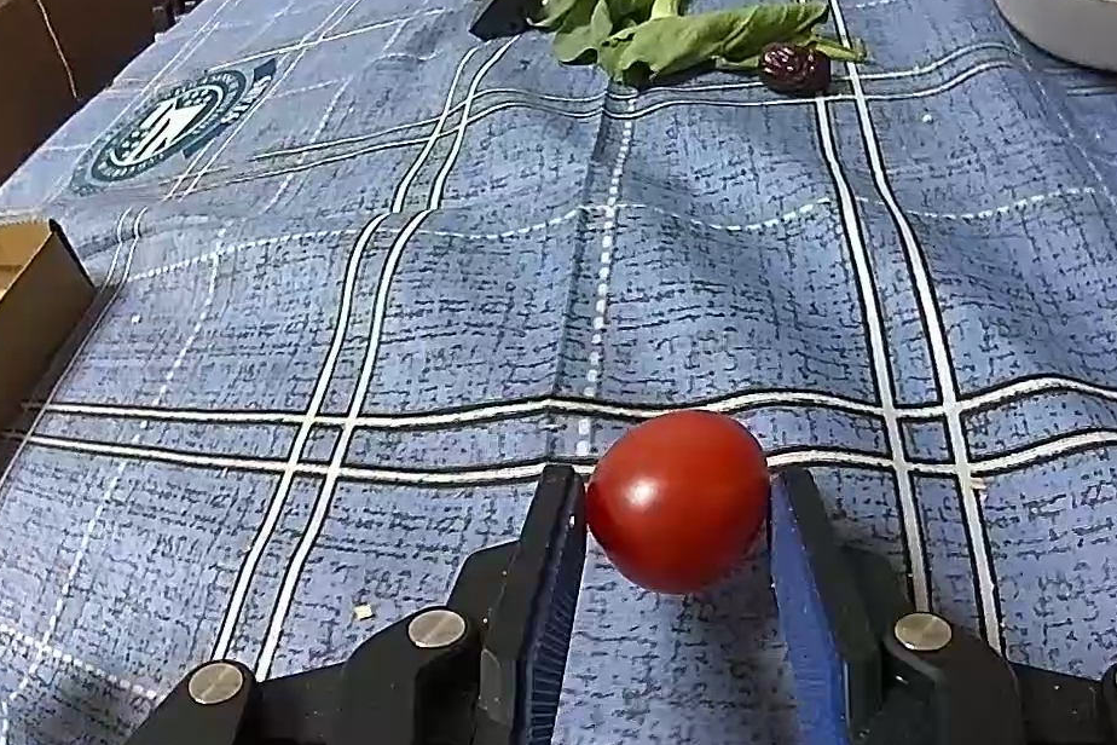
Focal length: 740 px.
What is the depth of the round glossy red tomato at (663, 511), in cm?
12.0
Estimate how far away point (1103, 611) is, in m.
0.117
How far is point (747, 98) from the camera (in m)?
0.265
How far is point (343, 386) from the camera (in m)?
0.194
